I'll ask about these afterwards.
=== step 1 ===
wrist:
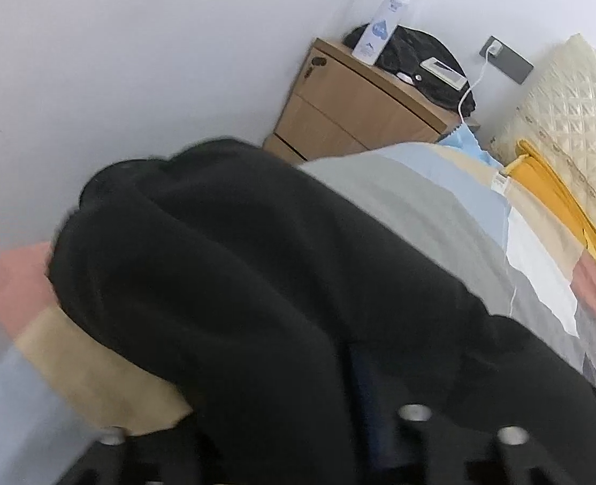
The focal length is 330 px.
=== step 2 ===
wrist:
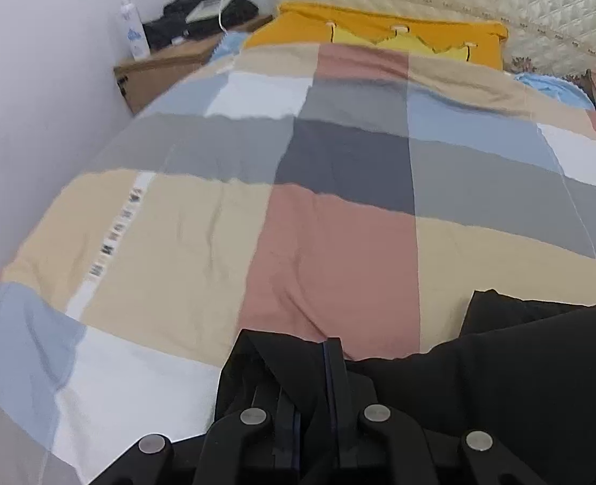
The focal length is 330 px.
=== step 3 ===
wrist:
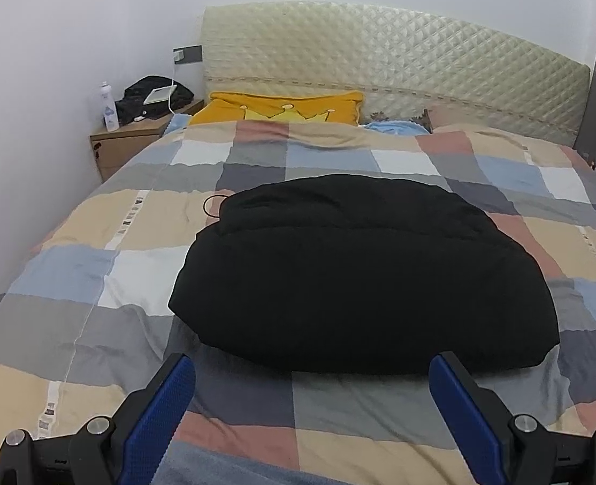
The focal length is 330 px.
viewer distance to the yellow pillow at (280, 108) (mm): 1151
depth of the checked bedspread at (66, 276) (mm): 544
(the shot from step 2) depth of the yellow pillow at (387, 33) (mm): 615
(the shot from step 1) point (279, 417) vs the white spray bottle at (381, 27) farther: white spray bottle at (381, 27)
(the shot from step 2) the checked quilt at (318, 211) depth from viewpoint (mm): 375
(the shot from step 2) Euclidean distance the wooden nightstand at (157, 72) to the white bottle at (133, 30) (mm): 173
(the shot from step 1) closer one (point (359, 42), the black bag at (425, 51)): point (359, 42)
